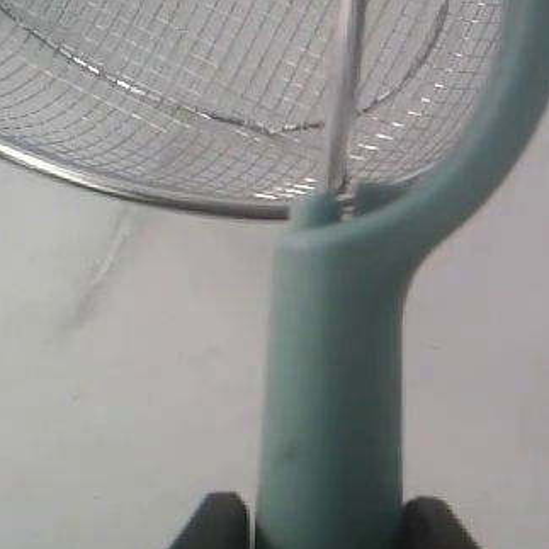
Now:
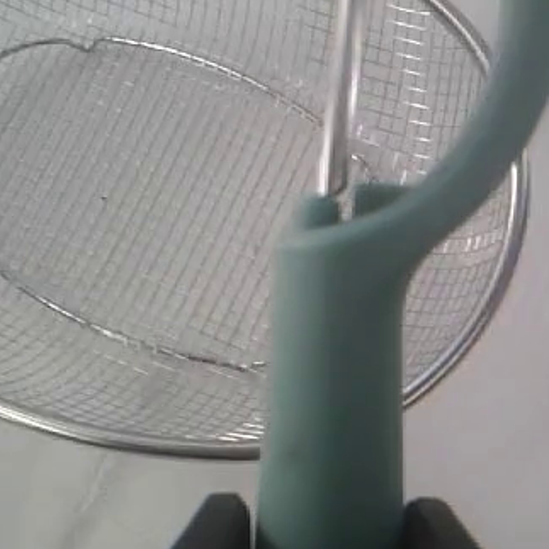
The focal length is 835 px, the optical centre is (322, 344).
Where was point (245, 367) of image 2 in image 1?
[274, 132]
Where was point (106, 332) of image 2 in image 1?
[123, 84]
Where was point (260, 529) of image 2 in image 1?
on the gripper
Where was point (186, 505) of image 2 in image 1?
[206, 275]
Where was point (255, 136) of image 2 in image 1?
out of view
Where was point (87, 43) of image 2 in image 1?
out of view
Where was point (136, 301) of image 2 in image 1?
[156, 51]
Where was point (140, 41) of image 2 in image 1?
out of view
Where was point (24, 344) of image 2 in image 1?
[34, 92]
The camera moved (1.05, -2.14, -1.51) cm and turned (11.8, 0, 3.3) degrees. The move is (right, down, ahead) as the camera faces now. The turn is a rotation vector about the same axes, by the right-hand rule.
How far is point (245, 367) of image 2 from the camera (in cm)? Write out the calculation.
Same point in image 1: (274, 132)
Lens distortion: small
Corrected for the turn = (274, 132) rotated by (-11.8, 0, -3.3) degrees = (269, 311)
Shift in y = 311 − 367 = -56 px
Pixels from centre = 311 − 344 = -33 px
Depth = (focal length × move down − pixels from centre × move ahead) ÷ shift = (835 × (-2.14) − (-33) × (-1.51)) ÷ (-56) = (-1786.9 − 49.83) ÷ (-56) = -1836.73 ÷ (-56) = 32.8 cm
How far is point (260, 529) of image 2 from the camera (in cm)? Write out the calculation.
Same point in image 1: it moves with the camera, so can't triangulate
Depth by eye ≈ 10.5 cm
